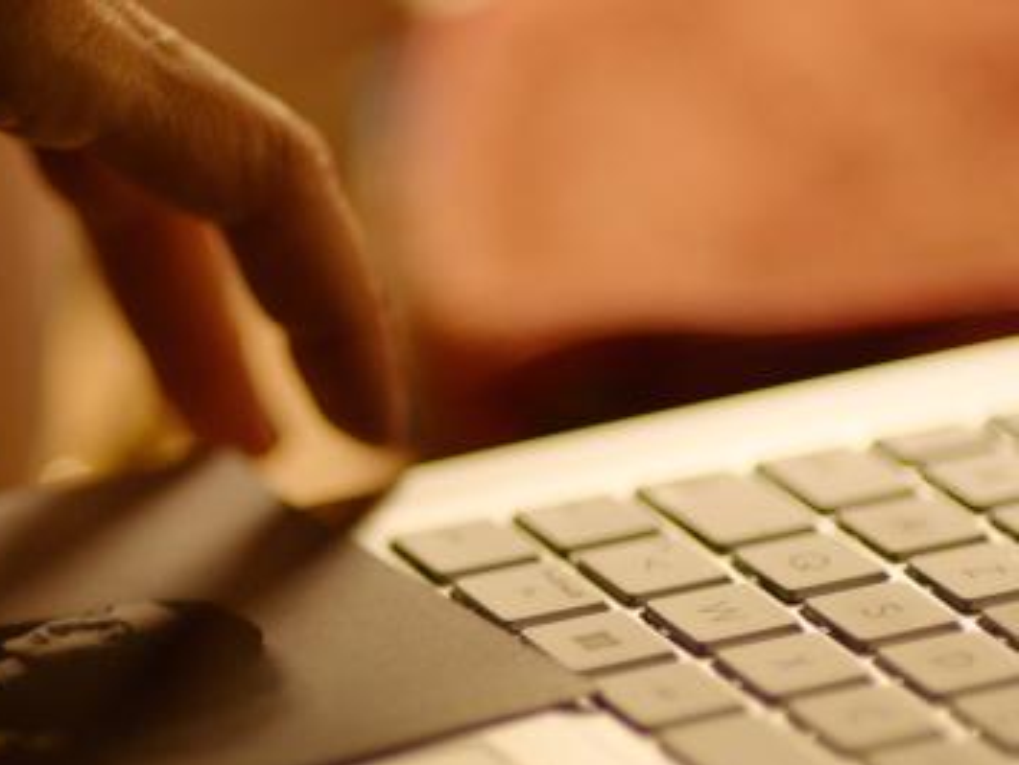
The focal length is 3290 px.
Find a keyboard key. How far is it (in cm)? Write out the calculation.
Location: (729, 510)
Edge pixels: (643, 496), (810, 519)
Size in the image = sqrt((810 - 643)^2 + (519 - 496)^2) = 169 px
Physical size: about 2.0 cm
Distance = focal length * physical size / size in the image = 3290 * 2.0 / 169 = 38.9 cm
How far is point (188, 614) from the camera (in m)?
0.37
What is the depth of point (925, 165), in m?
0.50
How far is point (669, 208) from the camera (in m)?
0.51
